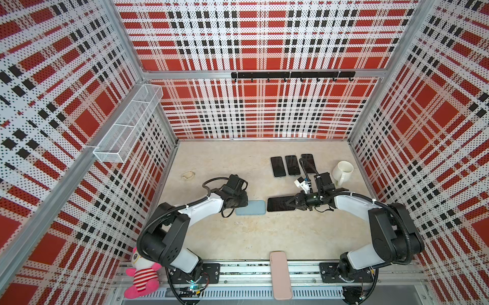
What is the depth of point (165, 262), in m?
0.44
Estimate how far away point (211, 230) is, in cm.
86.9
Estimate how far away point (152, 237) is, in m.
0.46
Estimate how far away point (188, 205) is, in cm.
50.4
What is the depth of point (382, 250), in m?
0.47
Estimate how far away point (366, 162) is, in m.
1.13
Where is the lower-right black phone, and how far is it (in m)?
(293, 169), 1.067 m
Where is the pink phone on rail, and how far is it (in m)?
(281, 282), 0.711 m
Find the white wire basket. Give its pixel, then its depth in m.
(117, 141), 0.708 m
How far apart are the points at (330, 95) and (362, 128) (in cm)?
31.7
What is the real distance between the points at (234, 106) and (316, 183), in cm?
64.1
